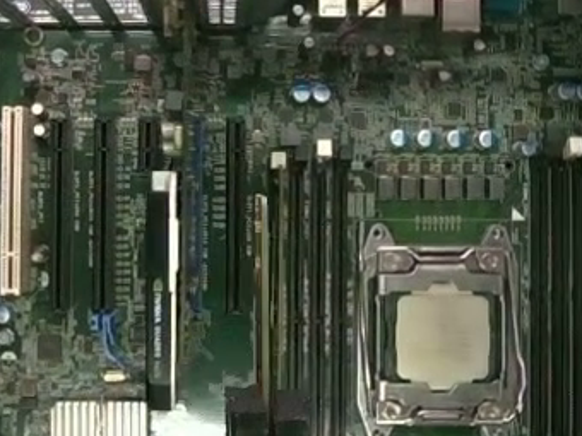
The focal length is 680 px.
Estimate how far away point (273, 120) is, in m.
0.321
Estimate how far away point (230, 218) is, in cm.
31.1
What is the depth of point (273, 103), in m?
0.321
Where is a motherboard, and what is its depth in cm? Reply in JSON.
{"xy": [353, 228], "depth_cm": 31.9}
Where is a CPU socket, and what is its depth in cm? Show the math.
Location: (437, 320)
Edge pixels: (438, 247), (442, 425)
Size in the image = √((442 - 438)² + (425 - 247)²) = 178 px
Physical size ≈ 8.2 cm
Depth = focal length · physical size / size in the image = 680 · 8.2 / 178 = 31.3 cm
